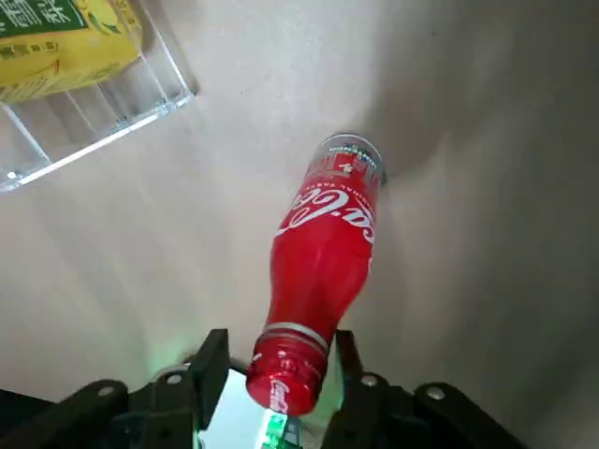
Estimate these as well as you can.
Q1. How far back from the lens is the bottle @ column 321, row 253? Report lengths in inches. Format: JSON
A1. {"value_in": 6.3}

Q2. Verify: width of the bottle @ column 321, row 253 > 3 inches? Format: JSON
A2. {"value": false}

